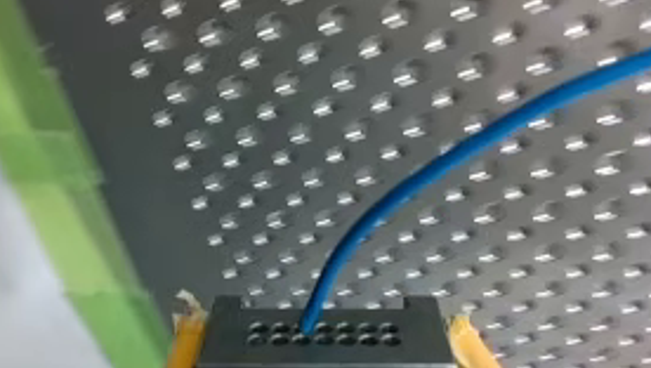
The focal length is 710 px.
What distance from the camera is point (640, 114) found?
0.224 meters

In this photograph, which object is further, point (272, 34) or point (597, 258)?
point (597, 258)

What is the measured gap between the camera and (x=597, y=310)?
11.03 inches

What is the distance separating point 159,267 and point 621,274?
0.190 meters

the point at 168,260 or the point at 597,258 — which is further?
the point at 168,260

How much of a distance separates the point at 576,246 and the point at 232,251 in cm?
13.6

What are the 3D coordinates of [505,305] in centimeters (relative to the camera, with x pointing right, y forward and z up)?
(7.3, 28.8, -4.9)

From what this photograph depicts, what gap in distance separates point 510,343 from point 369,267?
71 mm

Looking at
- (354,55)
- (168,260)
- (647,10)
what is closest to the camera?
(647,10)

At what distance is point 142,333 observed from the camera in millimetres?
348

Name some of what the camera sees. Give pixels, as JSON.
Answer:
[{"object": "blue cable", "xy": [520, 116]}]

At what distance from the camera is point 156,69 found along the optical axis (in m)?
0.245

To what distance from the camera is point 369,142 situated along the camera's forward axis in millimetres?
248

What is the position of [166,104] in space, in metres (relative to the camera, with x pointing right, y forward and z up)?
(-0.056, 0.254, 0.028)

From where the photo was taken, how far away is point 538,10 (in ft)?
0.686

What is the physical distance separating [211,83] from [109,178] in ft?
0.223

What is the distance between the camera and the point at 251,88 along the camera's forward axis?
24.3cm

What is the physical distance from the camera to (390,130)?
0.801ft
